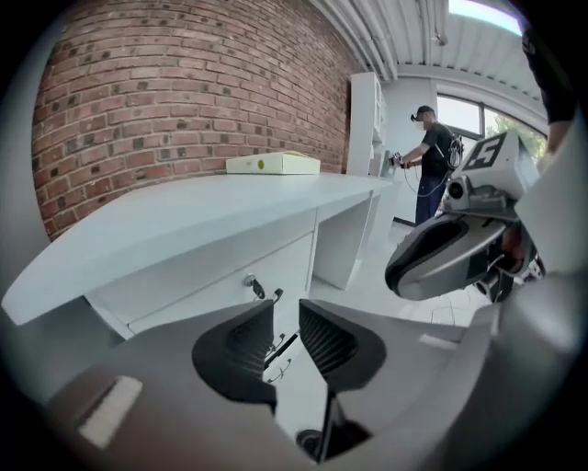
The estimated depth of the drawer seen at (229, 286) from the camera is 15.6cm.
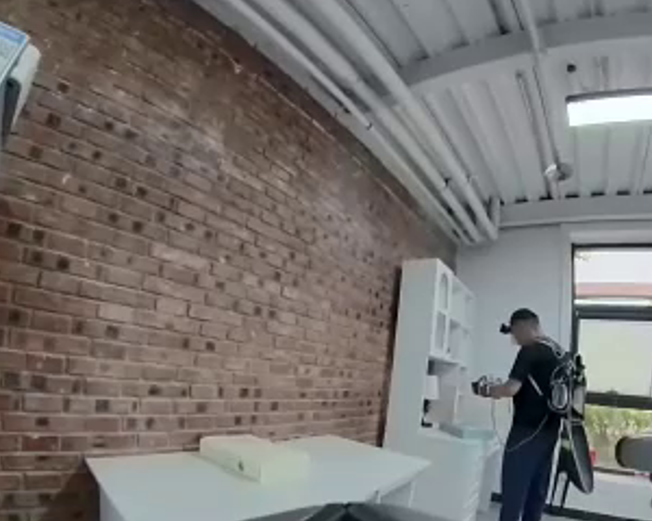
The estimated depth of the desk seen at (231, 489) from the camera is 74.5cm.
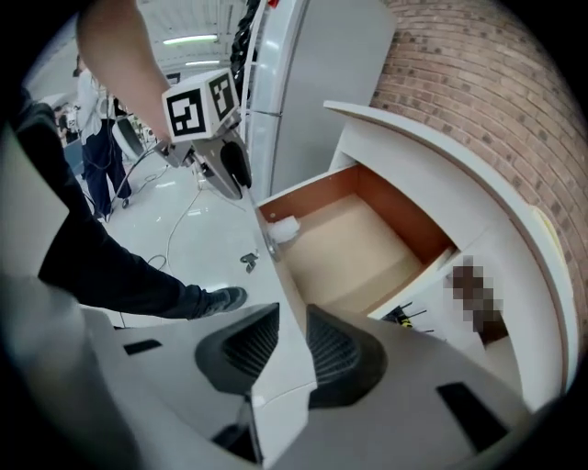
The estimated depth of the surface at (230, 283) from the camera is 67.4cm.
